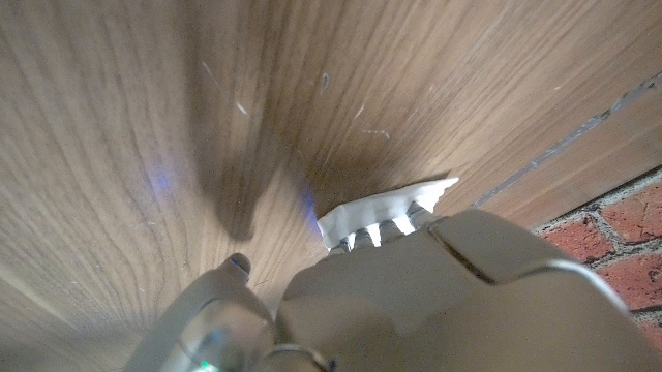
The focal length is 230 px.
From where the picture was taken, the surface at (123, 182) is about 9.8 cm away.
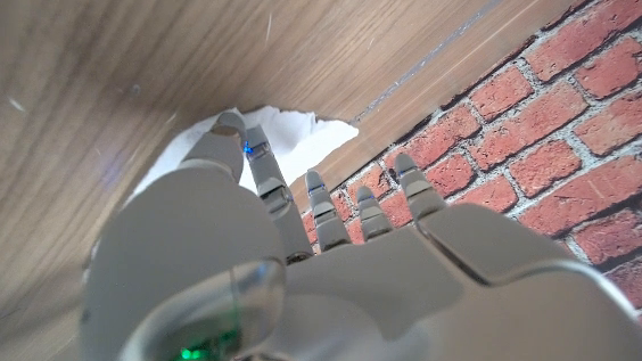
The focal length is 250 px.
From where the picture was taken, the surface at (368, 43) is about 14.3 cm away.
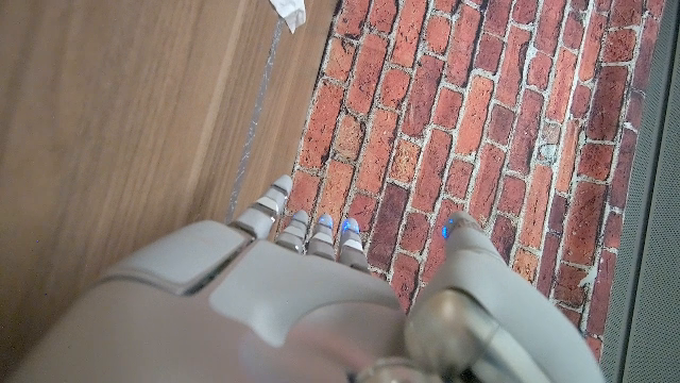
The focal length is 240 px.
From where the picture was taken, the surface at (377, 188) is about 53.5 cm away.
